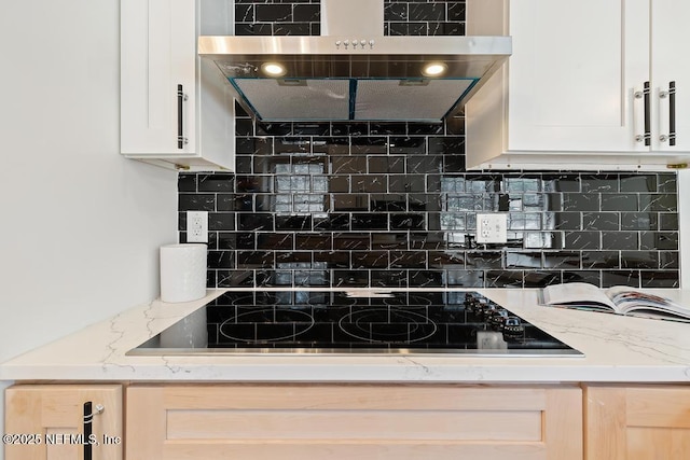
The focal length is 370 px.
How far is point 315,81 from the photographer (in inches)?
44.1

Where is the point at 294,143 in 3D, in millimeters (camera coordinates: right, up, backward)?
(-209, 360, -1543)

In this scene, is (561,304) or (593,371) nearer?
(593,371)

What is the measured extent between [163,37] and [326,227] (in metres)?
0.86

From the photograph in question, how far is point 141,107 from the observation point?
1.15m

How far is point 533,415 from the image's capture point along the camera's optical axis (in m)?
0.81

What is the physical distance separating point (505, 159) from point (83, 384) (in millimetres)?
1401

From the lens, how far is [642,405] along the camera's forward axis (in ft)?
2.60

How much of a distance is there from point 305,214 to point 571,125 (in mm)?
1000

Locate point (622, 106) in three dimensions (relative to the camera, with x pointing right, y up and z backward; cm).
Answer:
(88, 39, -117)

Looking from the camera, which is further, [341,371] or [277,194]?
[277,194]

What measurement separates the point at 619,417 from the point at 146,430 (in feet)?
3.35

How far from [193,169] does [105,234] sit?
498 millimetres

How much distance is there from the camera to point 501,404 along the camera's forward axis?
80 cm

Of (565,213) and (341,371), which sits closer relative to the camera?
(341,371)

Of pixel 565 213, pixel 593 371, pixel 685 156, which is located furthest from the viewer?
pixel 565 213

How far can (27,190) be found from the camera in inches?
33.5

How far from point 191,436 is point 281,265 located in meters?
0.81

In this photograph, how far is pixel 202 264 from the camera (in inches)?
54.2

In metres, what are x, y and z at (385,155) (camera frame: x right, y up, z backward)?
(0.17, 0.31, -1.54)

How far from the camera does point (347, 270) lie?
1.56 meters

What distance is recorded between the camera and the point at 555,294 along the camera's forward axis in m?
1.32

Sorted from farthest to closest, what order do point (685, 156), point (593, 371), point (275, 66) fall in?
point (685, 156) → point (275, 66) → point (593, 371)
